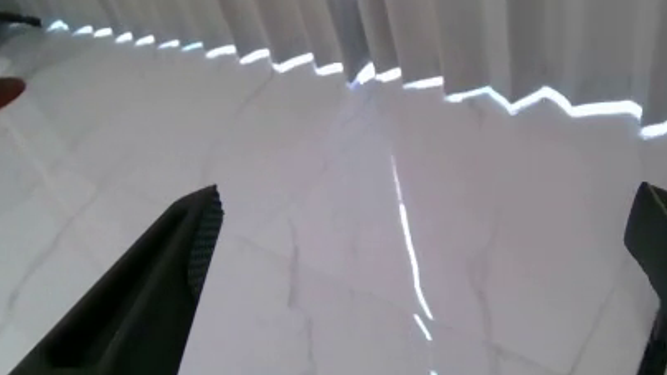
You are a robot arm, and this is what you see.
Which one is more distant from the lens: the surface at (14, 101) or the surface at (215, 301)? surface at (14, 101)
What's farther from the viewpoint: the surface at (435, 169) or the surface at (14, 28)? surface at (14, 28)
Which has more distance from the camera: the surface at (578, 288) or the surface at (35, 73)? surface at (35, 73)
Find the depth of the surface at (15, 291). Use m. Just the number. 1.36
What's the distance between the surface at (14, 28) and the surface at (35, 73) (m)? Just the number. 0.79
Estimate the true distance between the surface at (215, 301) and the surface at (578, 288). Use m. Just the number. 0.75
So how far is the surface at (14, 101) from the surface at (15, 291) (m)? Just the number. 1.23
